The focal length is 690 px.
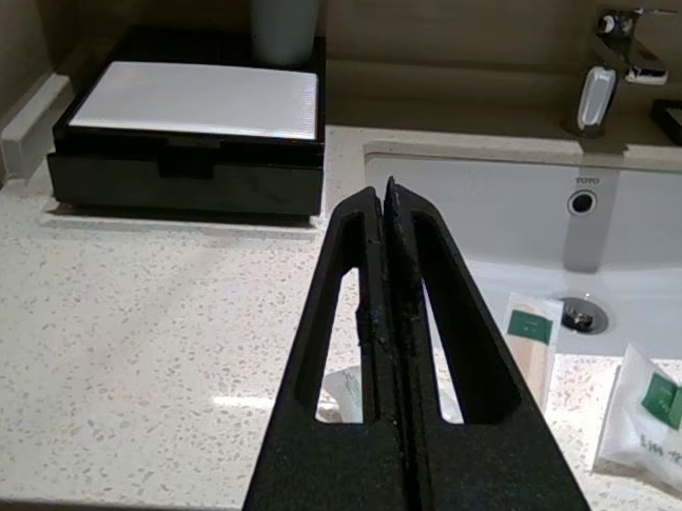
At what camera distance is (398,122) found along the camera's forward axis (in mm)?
736

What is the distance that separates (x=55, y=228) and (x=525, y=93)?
20.63 inches

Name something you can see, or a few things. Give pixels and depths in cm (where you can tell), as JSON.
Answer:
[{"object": "long packet", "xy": [528, 349]}, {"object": "sachet", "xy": [658, 428], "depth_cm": 39.3}]

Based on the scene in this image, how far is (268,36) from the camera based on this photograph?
0.66m

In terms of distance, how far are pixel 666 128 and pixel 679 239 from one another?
0.12 meters

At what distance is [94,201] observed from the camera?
21.14 inches

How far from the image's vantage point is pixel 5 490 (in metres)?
0.35

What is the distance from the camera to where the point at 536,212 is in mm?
740

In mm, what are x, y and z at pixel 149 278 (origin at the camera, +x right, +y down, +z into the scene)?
(-139, 17, 491)

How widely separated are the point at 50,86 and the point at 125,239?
220 mm

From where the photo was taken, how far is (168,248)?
1.717 feet

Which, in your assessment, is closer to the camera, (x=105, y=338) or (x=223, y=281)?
(x=105, y=338)

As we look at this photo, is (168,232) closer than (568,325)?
Yes

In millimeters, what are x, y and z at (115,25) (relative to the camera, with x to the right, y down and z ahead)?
(-252, -256, 750)

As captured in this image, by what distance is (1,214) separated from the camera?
54.0 centimetres

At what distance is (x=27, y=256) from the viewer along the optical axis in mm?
500

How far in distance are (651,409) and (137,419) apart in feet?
0.97

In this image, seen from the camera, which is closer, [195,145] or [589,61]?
[195,145]
